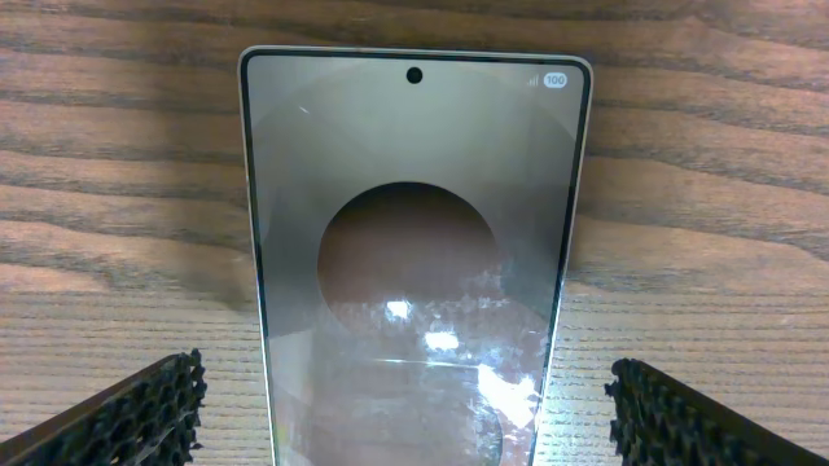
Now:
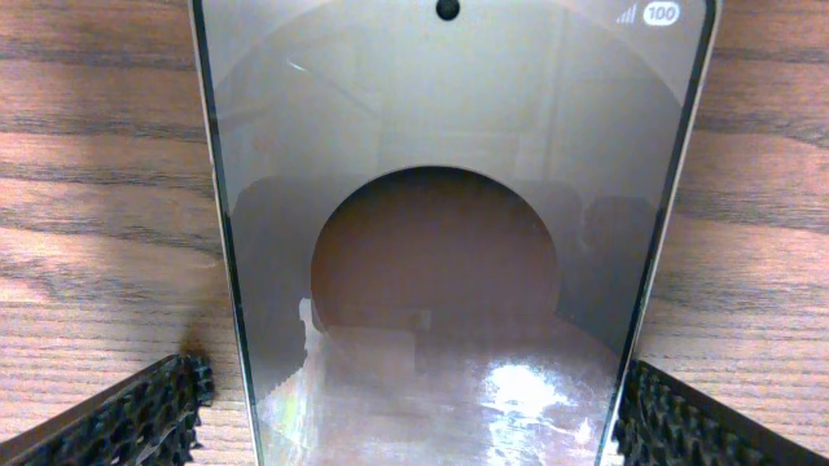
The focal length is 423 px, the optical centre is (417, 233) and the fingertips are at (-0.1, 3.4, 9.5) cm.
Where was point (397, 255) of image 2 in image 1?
[380, 249]
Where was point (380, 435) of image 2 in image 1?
[369, 393]
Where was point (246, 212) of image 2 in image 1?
[271, 216]
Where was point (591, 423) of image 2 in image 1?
[531, 378]
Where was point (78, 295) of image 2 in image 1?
[131, 285]
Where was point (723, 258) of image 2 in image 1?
[625, 250]
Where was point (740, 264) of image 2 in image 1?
[638, 255]
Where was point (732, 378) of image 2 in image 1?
[642, 346]
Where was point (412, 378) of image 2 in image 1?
[393, 344]
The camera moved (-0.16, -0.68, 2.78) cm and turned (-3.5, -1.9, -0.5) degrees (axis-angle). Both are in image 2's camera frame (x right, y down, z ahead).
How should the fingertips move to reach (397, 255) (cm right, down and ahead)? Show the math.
Same point in image 1: (380, 249)
Lens distortion: small
Corrected for the turn = (380, 249) rotated by (3.5, 1.9, 0.5) degrees = (394, 223)
Disparity in y = 223 - 255 = -32 px
Pixels from centre = 223 - 233 = -10 px
Depth = (focal length · move down - pixels from centre · move ahead) / disparity = (423 · (-0.68) - (-10) · 2.78) / (-32) = (-287.64 - (-27.8)) / (-32) = -259.84 / (-32) = 8.1 cm
Right of the camera = (x - centre x) · depth / focal length = (397 - 417) · 8.1 / 423 = -0.4 cm
Down from the camera = (y - centre y) · depth / focal length = (255 - 233) · 8.1 / 423 = 0.4 cm
Offset = (right, down, depth) - fingertips = (-0.4, 0.4, 8.1) - (-0.1, 3.4, 9.5) = (-0.3, -3.0, -1.4) cm
Is that point where the fingertips would close? no
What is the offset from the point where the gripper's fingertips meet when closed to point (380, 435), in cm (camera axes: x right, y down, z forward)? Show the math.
Same point in image 1: (369, 393)
Lens distortion: small
Corrected for the turn = (369, 393) rotated by (3.5, 1.9, 0.5) degrees = (383, 363)
Disparity in y = 363 - 435 = -72 px
Pixels from centre = 363 - 233 = 130 px
Depth = (focal length · move down - pixels from centre · move ahead) / disparity = (423 · (-0.68) - 130 · 2.78) / (-72) = (-287.64 - 361.4) / (-72) = -649.04 / (-72) = 9.0 cm
Right of the camera = (x - centre x) · depth / focal length = (380 - 417) · 9.0 / 423 = -0.8 cm
Down from the camera = (y - centre y) · depth / focal length = (435 - 233) · 9.0 / 423 = 4.3 cm
Offset = (right, down, depth) - fingertips = (-0.8, 4.3, 9.0) - (-0.1, 3.4, 9.5) = (-0.7, 0.9, -0.5) cm
Is that point where the fingertips would close? yes
